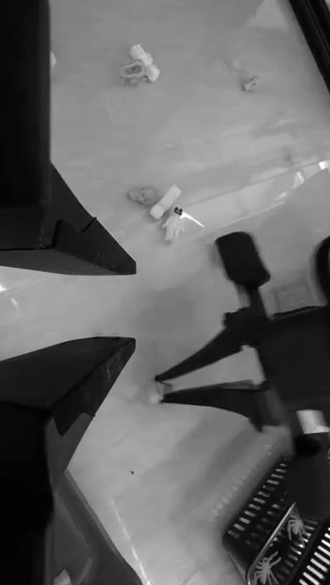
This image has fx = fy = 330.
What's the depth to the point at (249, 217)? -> about 14.1 inches
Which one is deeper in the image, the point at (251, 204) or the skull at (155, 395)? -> the point at (251, 204)
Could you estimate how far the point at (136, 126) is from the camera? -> about 12.0 inches
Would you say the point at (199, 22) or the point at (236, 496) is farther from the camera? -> the point at (199, 22)
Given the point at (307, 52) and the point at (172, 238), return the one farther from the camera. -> the point at (307, 52)
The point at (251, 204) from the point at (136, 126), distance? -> about 5.9 inches
